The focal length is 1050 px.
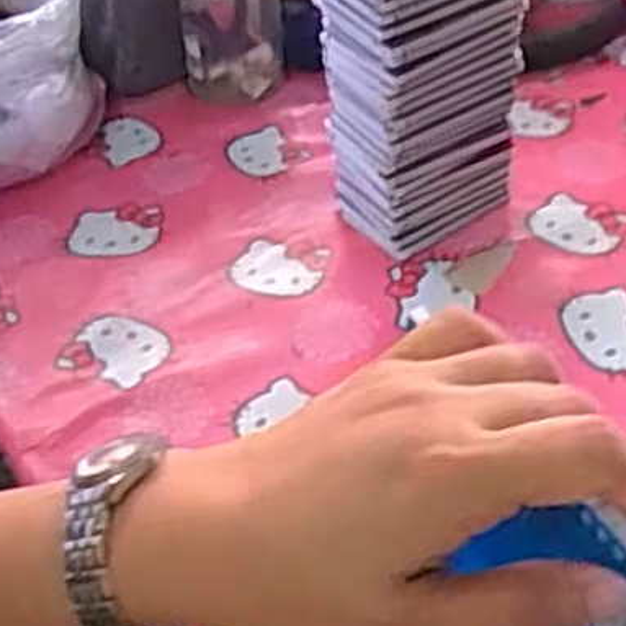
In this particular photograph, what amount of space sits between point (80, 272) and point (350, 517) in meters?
0.662

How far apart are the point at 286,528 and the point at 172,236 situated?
66.6 centimetres

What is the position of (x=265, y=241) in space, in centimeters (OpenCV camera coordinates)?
(-4.2, -6.4, 91.6)

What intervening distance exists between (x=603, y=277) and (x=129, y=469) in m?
0.614

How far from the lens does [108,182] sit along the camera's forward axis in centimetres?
97.5

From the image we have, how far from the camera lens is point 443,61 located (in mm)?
780

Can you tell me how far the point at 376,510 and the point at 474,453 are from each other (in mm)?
29

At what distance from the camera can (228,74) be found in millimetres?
1049

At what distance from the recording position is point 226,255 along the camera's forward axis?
0.910m

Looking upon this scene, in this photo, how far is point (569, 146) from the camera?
38.76 inches

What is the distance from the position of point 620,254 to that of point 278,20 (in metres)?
0.445

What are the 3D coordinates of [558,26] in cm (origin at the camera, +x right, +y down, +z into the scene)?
(26.5, -30.9, 111.4)

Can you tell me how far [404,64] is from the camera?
0.758 meters

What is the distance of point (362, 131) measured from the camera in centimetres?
82.7

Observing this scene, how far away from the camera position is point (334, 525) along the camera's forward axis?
285 millimetres

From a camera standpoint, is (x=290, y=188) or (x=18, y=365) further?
(x=290, y=188)

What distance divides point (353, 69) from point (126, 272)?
26.7cm

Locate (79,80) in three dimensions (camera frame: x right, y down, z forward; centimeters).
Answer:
(-22.7, -22.5, 99.1)

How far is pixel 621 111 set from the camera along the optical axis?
1015 mm

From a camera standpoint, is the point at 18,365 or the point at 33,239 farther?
the point at 33,239
